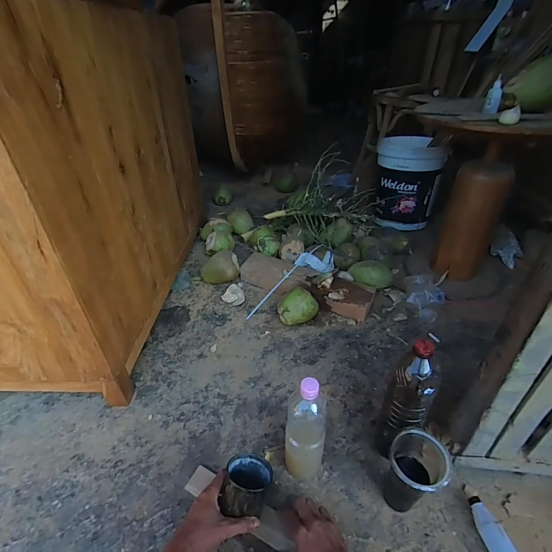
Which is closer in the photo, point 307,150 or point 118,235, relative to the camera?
point 118,235

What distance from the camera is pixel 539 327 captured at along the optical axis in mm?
411

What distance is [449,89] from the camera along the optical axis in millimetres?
1890

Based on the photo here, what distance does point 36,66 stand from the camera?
508 millimetres

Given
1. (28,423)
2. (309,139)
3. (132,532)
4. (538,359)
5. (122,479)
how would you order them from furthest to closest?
(309,139) → (28,423) → (122,479) → (132,532) → (538,359)

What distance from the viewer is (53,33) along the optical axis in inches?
21.40

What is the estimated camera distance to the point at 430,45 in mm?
1848

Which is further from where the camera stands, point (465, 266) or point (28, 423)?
point (465, 266)

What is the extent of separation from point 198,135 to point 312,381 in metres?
1.753

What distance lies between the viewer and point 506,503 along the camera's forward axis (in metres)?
0.616

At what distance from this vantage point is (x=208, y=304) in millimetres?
1103

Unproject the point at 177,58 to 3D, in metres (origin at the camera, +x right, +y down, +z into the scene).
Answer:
(-0.339, -0.749, 1.112)

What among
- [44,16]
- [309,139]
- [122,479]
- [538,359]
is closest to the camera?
[538,359]

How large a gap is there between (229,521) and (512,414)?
485 mm

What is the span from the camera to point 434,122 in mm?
845

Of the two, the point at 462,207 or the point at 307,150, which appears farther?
the point at 307,150

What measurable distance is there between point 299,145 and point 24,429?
84.90 inches

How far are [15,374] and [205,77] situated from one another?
1383 millimetres

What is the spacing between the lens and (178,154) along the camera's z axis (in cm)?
114.8

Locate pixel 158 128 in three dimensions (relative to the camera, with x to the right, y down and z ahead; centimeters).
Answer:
(-35.6, -44.8, 98.0)

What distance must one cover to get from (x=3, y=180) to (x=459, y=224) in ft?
3.831

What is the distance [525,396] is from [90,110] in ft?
3.002

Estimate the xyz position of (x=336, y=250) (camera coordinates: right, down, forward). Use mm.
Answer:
(225, -96, 1206)
